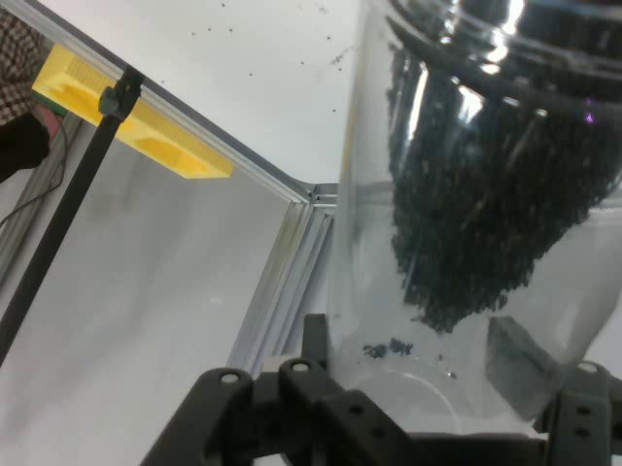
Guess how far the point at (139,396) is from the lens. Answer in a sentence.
Seen from the camera, the point at (139,396) lies at a depth of 4.0 ft.
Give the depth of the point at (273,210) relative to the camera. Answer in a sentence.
The range from the camera to the point at (273,210) is 4.0 ft.
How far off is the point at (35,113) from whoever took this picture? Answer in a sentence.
The camera sees the point at (35,113) at a depth of 4.5 ft.
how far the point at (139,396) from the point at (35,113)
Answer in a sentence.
The segment joining the point at (139,396) and the point at (35,113) has a length of 2.3 ft.
